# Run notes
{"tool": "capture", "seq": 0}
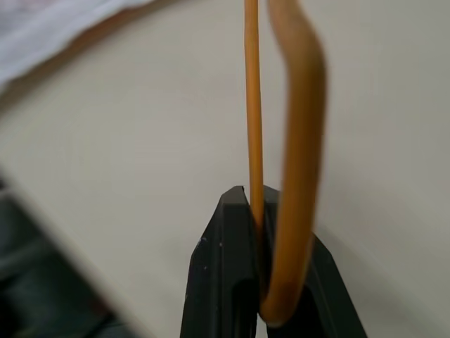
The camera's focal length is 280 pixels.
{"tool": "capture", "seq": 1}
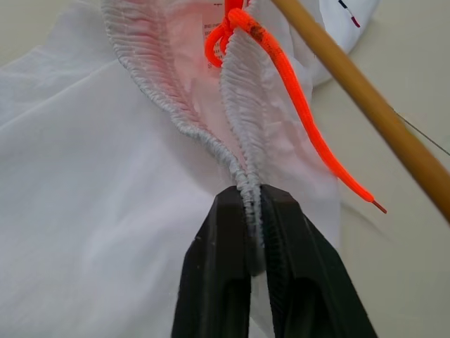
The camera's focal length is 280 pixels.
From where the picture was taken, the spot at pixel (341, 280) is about 61 millimetres away.
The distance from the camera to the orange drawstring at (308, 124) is 120 millimetres.
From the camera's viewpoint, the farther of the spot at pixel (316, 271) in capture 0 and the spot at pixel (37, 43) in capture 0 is the spot at pixel (37, 43) in capture 0.
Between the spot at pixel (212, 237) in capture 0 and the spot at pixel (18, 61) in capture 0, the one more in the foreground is the spot at pixel (212, 237) in capture 0.
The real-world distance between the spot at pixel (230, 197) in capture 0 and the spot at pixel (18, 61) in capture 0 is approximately 173 millimetres.
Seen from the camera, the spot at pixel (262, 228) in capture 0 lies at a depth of 69 millimetres.
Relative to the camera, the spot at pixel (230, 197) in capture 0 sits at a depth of 75 millimetres.
